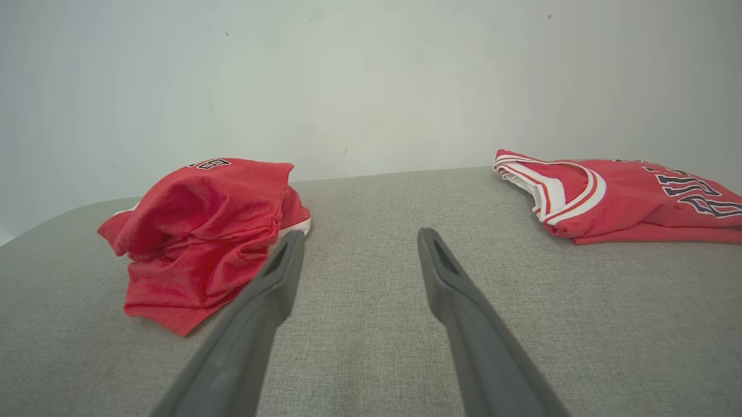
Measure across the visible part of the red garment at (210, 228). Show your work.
True size ~ 18.2 cm
Edges: (127, 292), (293, 166)
Size in pixels = sqrt((293 - 127)**2 + (292 - 166)**2) = 208 px
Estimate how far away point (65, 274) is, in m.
0.291
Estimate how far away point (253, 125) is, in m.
0.599
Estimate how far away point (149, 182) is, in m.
0.685
